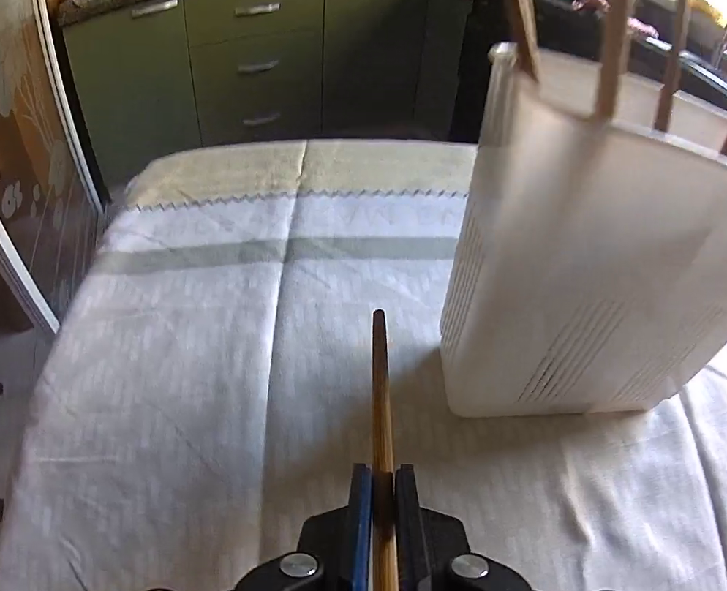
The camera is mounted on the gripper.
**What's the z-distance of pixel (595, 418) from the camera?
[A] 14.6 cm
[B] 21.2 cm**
B

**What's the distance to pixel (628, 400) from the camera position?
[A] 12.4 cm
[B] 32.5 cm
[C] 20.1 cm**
C

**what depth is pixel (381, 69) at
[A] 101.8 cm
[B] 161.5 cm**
B

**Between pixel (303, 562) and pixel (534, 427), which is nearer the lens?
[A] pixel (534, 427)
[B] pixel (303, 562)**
B

